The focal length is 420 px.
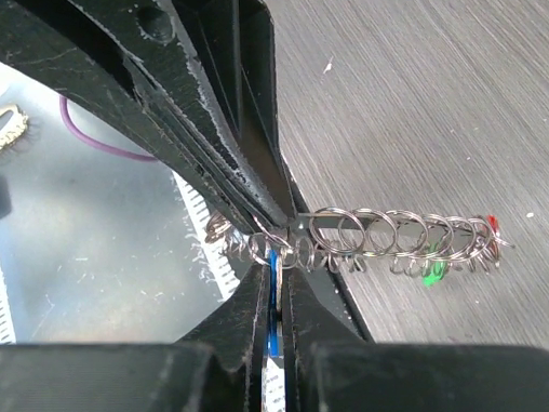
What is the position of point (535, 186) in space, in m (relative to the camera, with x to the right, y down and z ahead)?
(0.250, -0.019, 0.398)

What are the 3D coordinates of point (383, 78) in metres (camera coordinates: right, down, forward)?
(0.124, -0.145, 0.484)

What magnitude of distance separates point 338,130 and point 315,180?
0.064 m

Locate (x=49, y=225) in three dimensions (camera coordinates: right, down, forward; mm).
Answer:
(-338, 29, 638)

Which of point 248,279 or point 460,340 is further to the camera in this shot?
point 460,340

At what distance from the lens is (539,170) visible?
399 mm

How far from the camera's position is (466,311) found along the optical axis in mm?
397

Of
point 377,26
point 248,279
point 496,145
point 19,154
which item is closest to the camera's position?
point 248,279

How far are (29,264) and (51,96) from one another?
272 millimetres

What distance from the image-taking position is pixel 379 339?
42.1 centimetres

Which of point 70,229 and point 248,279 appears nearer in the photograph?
point 248,279

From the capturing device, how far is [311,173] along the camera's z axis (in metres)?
0.492

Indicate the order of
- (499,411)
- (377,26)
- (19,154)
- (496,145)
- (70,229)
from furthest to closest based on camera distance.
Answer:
(19,154)
(70,229)
(377,26)
(496,145)
(499,411)

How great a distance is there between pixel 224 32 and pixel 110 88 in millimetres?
42

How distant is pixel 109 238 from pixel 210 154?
0.504m

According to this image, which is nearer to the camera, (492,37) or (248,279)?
(248,279)

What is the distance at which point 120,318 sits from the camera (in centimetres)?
55.0

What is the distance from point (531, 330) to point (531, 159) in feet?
0.533

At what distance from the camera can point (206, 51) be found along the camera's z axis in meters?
0.137

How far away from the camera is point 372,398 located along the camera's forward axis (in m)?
0.034

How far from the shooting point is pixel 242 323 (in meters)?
0.090

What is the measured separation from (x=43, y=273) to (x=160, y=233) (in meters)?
0.211

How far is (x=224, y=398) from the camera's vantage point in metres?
0.051
